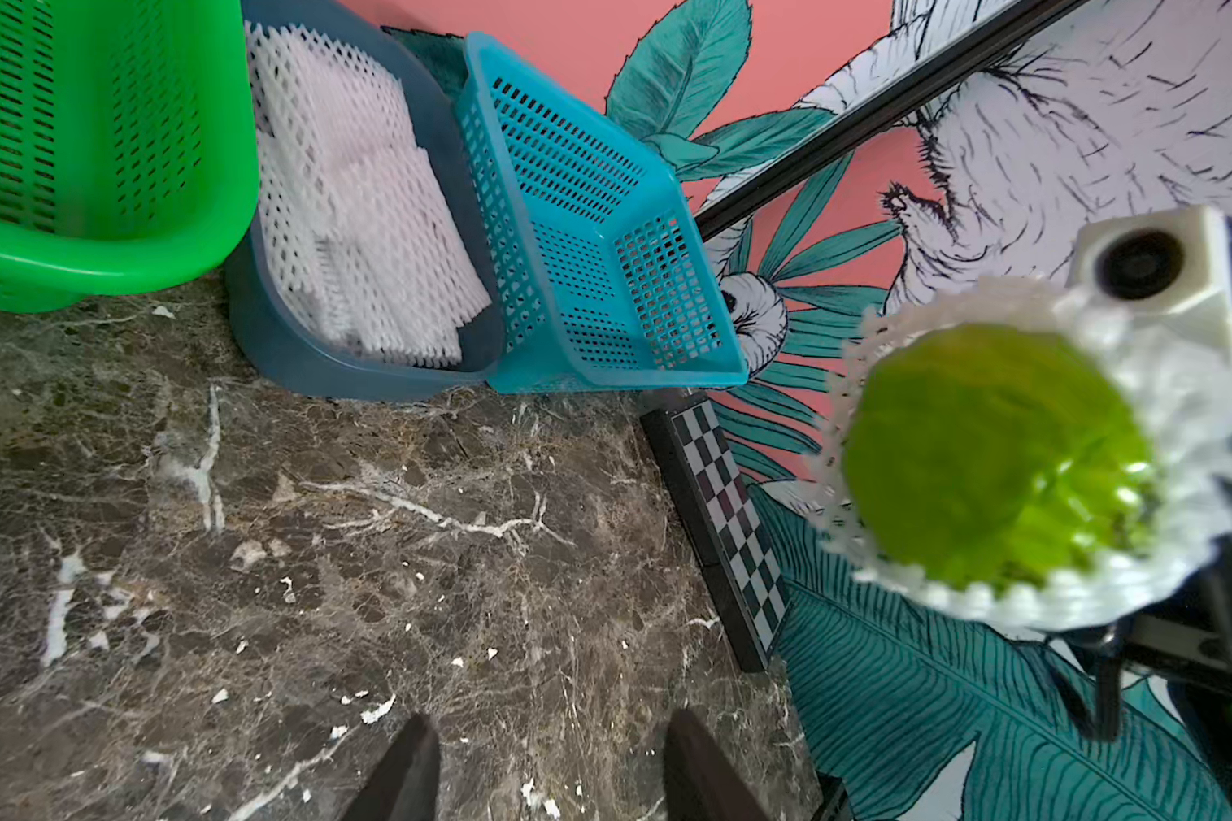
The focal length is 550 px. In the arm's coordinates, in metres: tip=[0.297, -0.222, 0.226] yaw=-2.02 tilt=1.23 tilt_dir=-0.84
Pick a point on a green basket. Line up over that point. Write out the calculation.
Green basket: pixel (22, 157)
Going straight down, the gripper lands at: (157, 783)
Offset right in the image: about -0.136 m
Offset up in the image: about 0.220 m
Image right, in the arm's axes = (cos(yaw), sin(yaw)) = (cos(-2.02), sin(-2.02)) = (-0.434, -0.901)
Image up, in the arm's axes = (-sin(yaw), cos(yaw)) = (0.901, -0.434)
Move = offset right * image right + offset up * image up = -0.136 * (-0.434, -0.901) + 0.220 * (0.901, -0.434) = (0.257, 0.027) m
Goal = tip + move = (0.297, -0.222) + (0.257, 0.027) = (0.554, -0.195) m
Length of the move = sqrt(0.257^2 + 0.027^2) = 0.258 m
Lined up to begin with (within 0.02 m)? 0.258 >= 0.02, so no
